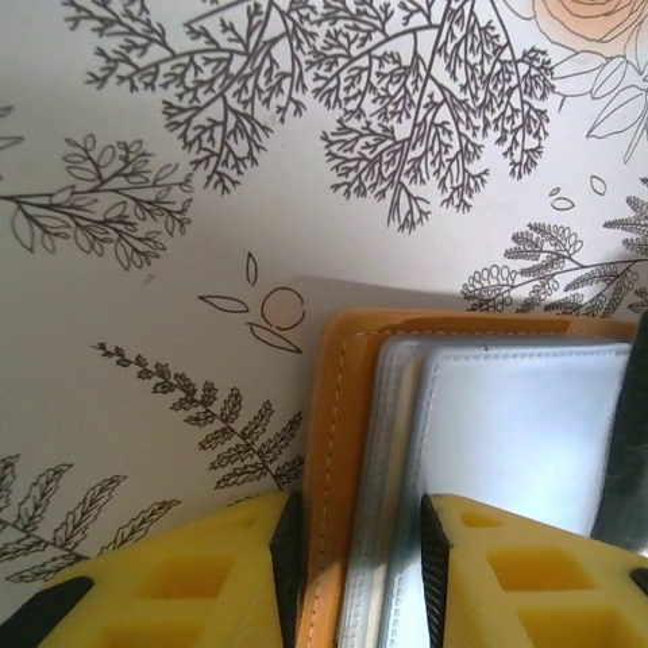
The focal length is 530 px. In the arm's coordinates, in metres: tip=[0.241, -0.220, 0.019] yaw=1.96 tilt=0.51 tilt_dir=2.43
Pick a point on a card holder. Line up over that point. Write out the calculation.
Card holder: pixel (326, 446)
Going straight down, the gripper lands at: (360, 517)
Error right in the image ≈ -0.007 m
Error up in the image ≈ 0.016 m
Image right, in the arm's axes = (cos(yaw), sin(yaw)) = (cos(1.96), sin(1.96)) = (-0.379, 0.925)
Image up, in the arm's axes = (-sin(yaw), cos(yaw)) = (-0.925, -0.379)
Move = error right × image right + error up × image up = -0.007 × (-0.379, 0.925) + 0.016 × (-0.925, -0.379) = (-0.012, -0.013) m
Target = tip + move = (0.241, -0.220) + (-0.012, -0.013) = (0.229, -0.233) m
Distance to move = √((-0.012)² + (-0.013)²) = 0.018 m
Lined up to begin with (within 0.02 m)? 0.018 < 0.02, so yes
